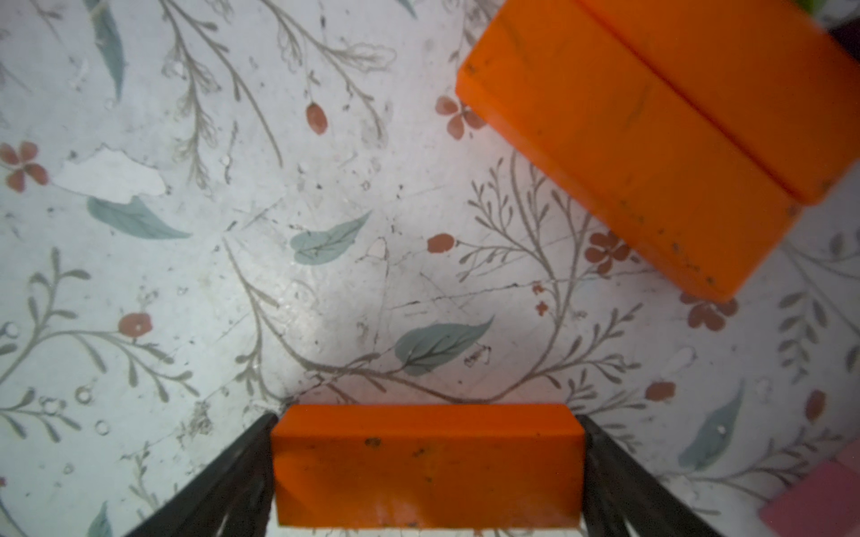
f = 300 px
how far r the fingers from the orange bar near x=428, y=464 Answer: I estimate 1.2 cm.
